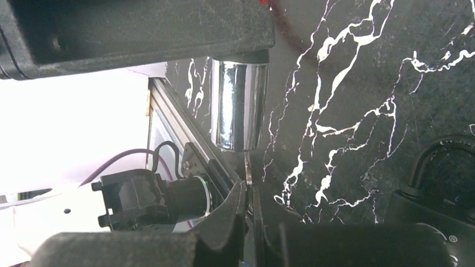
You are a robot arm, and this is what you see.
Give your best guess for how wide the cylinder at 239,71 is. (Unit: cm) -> about 2.3 cm
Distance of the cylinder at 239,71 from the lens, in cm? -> about 10.7 cm
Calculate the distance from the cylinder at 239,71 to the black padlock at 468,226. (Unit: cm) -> about 13.5 cm
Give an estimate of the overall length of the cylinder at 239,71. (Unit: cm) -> about 4.0 cm
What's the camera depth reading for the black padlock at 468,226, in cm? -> about 13.3 cm
